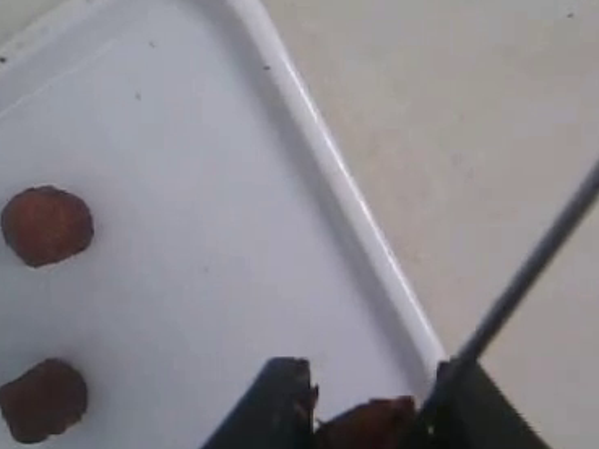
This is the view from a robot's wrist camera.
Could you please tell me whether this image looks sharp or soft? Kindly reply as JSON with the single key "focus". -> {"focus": "soft"}
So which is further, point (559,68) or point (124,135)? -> point (124,135)
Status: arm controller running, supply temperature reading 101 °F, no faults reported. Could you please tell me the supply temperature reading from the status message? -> 101 °F
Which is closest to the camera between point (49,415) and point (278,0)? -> point (278,0)
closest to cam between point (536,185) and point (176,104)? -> point (536,185)
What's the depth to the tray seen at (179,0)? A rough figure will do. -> roughly 22 cm
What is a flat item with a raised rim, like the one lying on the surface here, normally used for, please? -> Holding or carrying items
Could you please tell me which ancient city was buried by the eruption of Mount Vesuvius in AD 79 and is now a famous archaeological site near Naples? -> The city was Pompeii.
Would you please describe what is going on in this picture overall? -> A white tray with a raised rim rests on a pale beige surface, with two reddish-brown lumps on its left side. Dark gripper fingers reach in from the bottom edge, with another reddish-brown item between them. A dark, thin bar crosses the lower right diagonally.
